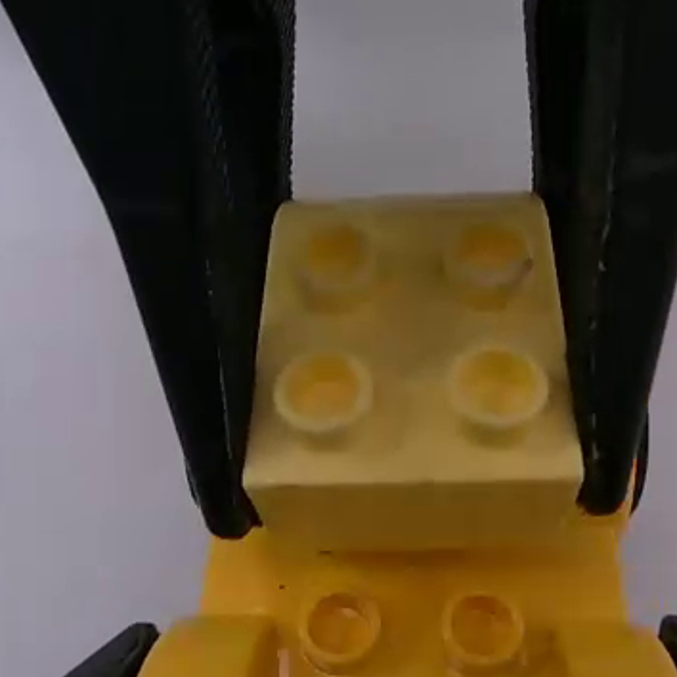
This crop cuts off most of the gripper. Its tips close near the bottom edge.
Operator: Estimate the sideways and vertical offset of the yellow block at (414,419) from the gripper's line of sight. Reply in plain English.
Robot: Translate 0.0 centimetres right and 3.5 centimetres up.
